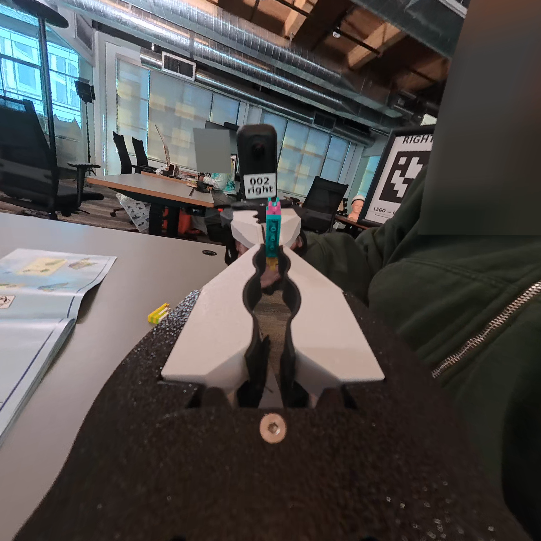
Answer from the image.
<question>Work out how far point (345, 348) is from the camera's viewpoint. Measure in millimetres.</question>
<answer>72 millimetres</answer>
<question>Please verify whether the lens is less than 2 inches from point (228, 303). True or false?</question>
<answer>false</answer>
